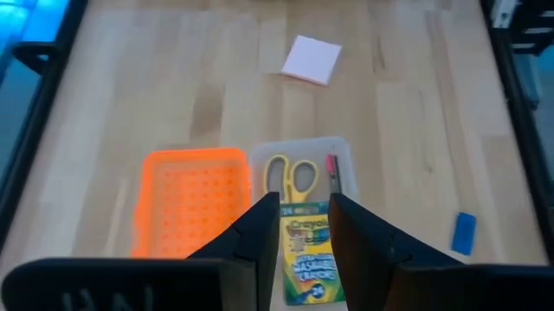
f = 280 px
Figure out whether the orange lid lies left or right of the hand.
left

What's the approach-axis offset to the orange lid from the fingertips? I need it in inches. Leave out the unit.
9.4

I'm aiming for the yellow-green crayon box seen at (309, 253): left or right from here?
right

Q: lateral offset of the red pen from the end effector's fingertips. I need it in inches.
right 2.3

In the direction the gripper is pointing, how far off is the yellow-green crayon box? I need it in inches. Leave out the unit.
6.5

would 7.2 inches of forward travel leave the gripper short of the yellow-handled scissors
Yes.

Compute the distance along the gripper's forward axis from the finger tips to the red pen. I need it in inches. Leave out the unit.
9.9

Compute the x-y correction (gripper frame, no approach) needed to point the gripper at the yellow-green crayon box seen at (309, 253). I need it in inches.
right 0.9, down 6.1

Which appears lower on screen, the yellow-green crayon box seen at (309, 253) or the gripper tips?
The yellow-green crayon box seen at (309, 253).

